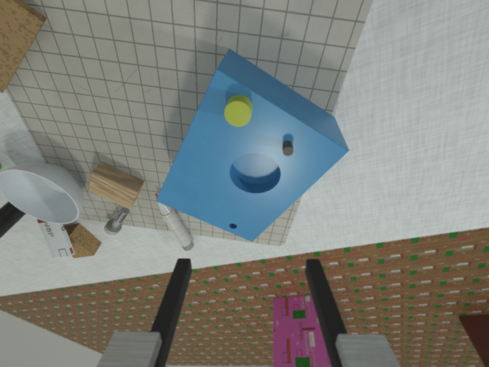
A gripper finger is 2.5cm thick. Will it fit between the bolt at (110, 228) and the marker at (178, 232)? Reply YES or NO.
YES.
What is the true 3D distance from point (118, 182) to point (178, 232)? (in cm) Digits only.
11.3
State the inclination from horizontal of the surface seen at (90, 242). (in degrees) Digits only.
90
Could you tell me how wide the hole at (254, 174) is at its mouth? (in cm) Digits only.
4.7
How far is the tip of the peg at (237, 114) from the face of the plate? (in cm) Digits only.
1.2
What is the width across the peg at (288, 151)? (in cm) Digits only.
0.8
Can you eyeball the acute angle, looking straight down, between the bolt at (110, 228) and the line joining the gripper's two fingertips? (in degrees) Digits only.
50
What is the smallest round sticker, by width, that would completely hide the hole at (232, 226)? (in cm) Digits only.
0.9
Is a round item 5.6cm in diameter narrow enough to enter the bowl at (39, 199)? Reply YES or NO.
YES.
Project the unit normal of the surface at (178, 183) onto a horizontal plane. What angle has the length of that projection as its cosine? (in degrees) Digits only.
90
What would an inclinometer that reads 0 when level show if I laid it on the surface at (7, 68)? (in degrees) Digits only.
20
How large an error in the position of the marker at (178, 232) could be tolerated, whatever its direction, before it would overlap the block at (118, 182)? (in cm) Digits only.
2.0
